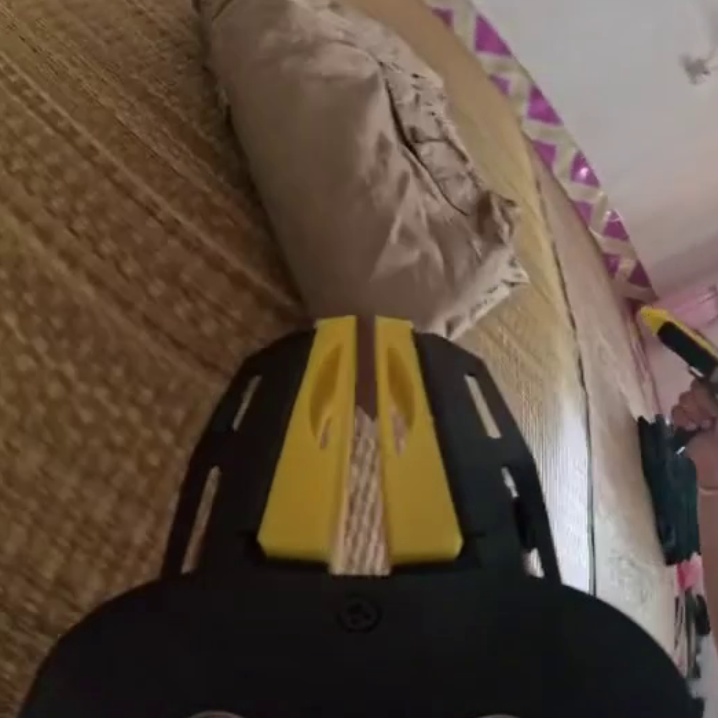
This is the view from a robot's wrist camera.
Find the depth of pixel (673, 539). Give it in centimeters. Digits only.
111
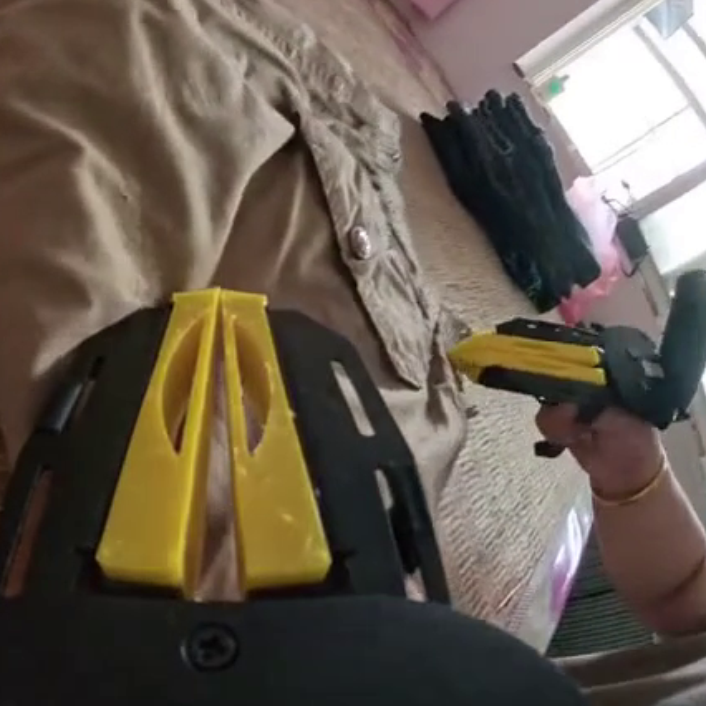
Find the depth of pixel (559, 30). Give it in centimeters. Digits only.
205
